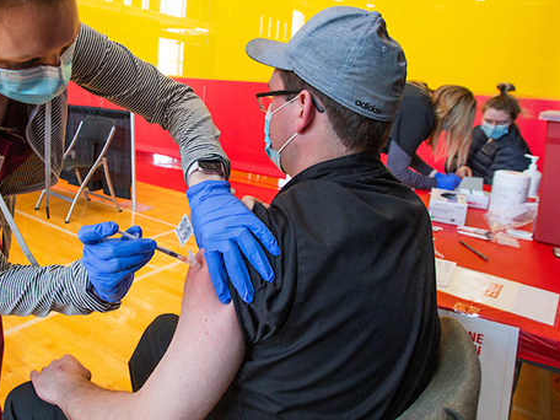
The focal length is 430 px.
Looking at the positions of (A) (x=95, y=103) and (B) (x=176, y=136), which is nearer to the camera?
(B) (x=176, y=136)

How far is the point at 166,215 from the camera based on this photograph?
447 cm

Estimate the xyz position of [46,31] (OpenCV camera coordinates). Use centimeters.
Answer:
(-42, -32, 69)

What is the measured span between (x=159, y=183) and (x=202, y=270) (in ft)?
17.1

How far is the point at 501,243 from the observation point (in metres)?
1.83

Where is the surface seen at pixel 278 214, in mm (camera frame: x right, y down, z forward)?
(-9, 5, 763)

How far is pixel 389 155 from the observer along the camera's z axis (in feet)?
9.23

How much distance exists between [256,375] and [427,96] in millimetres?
2451

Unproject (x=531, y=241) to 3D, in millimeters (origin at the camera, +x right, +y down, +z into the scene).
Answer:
(973, 111, 1890)

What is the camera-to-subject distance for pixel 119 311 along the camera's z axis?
2.70 m

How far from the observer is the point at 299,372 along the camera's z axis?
0.70 metres

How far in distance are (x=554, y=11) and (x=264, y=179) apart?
12.2 feet

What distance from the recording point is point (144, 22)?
6.44m

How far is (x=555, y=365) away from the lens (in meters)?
1.19

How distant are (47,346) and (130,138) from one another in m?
2.54

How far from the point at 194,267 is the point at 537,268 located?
4.28 feet

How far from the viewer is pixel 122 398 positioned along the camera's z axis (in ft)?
2.60

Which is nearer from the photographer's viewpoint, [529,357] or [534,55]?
[529,357]

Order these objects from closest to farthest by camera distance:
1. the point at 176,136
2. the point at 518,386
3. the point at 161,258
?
the point at 176,136 → the point at 518,386 → the point at 161,258

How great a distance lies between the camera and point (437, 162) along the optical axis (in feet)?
15.4

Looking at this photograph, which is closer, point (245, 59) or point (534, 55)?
point (534, 55)

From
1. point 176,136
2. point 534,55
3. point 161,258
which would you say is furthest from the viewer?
point 534,55

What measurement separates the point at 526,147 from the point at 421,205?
9.66ft
